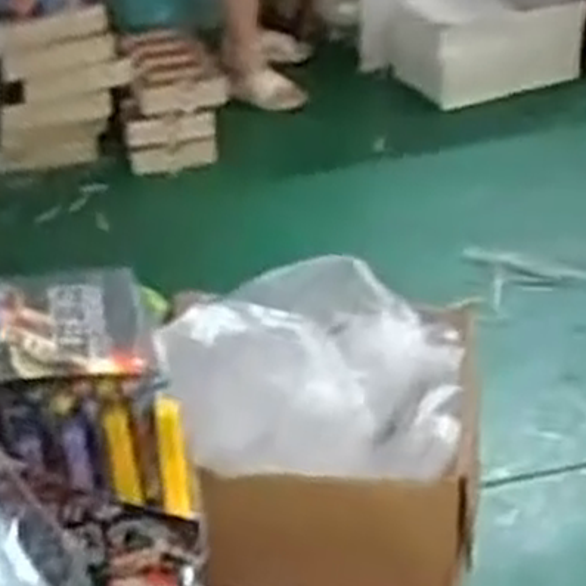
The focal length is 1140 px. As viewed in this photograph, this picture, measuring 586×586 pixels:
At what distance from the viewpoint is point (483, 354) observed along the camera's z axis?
1821mm

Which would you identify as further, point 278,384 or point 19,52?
point 19,52

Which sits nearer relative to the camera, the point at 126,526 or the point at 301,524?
the point at 126,526

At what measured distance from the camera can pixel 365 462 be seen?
1.202 metres

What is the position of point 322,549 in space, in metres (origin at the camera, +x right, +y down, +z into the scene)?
(0.031, 0.267, 1.179)

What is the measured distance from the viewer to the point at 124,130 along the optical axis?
240.6 cm

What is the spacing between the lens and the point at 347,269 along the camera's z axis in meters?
1.337

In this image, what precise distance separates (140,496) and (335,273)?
504 mm

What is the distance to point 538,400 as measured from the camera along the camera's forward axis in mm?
1704

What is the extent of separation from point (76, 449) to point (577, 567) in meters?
0.797

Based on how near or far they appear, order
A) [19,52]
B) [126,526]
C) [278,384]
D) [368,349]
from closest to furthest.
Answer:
[126,526] < [278,384] < [368,349] < [19,52]

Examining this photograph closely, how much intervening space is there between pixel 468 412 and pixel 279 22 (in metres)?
1.772

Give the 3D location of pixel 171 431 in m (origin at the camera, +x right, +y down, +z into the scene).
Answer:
(-0.091, 0.105, 0.856)

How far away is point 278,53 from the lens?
9.147 ft

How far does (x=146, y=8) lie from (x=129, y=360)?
2.198m

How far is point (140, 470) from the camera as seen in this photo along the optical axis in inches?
34.86

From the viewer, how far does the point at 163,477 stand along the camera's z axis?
2.852 feet

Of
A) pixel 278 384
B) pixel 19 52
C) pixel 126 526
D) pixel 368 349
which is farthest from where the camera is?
pixel 19 52

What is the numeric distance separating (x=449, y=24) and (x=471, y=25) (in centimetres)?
6.1

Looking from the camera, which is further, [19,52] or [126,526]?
[19,52]

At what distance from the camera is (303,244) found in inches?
93.02

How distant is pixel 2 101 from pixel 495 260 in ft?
3.465

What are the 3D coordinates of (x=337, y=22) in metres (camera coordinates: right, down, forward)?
(0.102, -0.653, 2.875)
